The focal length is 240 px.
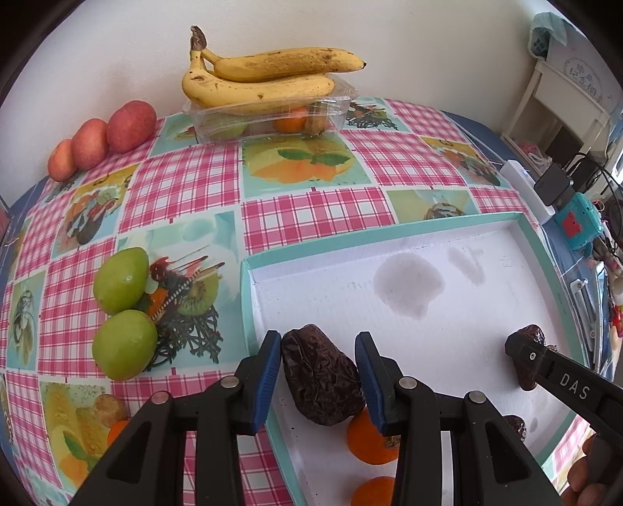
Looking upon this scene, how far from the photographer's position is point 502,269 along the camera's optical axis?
0.602ft

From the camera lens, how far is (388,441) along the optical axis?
9.1 centimetres

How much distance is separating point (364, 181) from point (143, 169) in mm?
242

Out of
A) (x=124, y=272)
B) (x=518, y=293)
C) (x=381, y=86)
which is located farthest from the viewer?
(x=381, y=86)

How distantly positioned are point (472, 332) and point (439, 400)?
0.113 meters

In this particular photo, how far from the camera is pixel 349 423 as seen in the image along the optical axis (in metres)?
0.110

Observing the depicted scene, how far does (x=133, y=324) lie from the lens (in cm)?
10.6

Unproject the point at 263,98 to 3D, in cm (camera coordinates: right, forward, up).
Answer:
(-5.0, 18.0, 16.9)

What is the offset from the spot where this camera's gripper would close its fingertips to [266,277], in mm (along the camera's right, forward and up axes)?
(-31, 22, 32)

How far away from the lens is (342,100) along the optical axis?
19.0cm

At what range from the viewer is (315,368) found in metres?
0.106

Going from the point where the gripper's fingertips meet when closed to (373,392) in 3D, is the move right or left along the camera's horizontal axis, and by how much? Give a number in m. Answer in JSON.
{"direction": "right", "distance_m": 0.021}

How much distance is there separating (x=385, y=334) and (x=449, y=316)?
0.056 metres

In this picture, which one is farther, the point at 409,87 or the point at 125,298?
the point at 409,87

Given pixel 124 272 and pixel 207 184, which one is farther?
pixel 207 184

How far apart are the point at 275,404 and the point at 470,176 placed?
31.3cm

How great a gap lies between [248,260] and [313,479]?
137 mm

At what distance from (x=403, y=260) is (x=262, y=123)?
0.200 meters

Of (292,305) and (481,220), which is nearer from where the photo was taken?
(292,305)

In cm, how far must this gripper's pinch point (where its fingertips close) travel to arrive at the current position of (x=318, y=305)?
2.6

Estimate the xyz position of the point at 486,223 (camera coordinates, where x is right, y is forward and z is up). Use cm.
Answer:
(16.5, 18.4, 4.9)

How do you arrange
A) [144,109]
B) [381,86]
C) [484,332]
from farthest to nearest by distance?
[381,86] → [144,109] → [484,332]

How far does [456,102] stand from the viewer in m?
0.348

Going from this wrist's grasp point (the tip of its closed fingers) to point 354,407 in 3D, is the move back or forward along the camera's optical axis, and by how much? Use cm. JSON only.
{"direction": "back", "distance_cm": 2.9}

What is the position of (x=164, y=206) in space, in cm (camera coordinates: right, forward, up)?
(-13.4, 17.5, 6.0)

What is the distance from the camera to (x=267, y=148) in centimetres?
22.1

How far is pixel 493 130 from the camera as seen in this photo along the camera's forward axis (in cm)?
40.8
